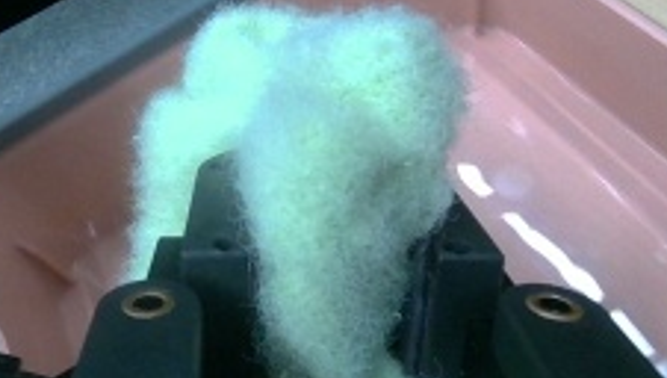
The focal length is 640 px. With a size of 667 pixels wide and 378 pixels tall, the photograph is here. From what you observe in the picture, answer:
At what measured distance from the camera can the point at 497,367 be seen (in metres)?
0.078

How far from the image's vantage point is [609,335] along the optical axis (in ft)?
0.231

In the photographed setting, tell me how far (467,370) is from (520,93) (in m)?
0.230

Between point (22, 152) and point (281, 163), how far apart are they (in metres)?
0.196

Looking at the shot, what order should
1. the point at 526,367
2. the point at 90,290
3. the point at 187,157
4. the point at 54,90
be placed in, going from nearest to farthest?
1. the point at 526,367
2. the point at 187,157
3. the point at 54,90
4. the point at 90,290

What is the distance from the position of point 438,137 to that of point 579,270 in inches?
7.48

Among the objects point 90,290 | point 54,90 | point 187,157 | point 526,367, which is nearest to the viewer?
point 526,367

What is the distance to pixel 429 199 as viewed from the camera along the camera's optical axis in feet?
0.272

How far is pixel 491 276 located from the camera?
8.0 cm

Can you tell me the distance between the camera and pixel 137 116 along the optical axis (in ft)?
0.831

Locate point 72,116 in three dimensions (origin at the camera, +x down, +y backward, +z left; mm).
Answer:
(-28, -238, 101)

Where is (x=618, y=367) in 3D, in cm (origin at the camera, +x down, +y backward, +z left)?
(1.7, -6.5, -2.7)

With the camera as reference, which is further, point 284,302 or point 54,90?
point 54,90

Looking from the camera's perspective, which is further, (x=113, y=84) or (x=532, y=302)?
(x=113, y=84)

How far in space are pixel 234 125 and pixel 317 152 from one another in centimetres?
2.2

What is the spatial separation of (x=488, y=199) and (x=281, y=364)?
8.08 inches

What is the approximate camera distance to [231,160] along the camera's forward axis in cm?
9.3

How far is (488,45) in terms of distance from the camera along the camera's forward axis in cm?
30.9

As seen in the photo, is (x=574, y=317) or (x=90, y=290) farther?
(x=90, y=290)

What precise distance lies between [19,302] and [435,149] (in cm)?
22.1

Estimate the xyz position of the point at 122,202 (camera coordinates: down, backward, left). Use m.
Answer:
(0.006, -0.281, 0.096)

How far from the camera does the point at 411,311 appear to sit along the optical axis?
8.2cm

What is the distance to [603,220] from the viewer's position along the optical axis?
0.259 metres
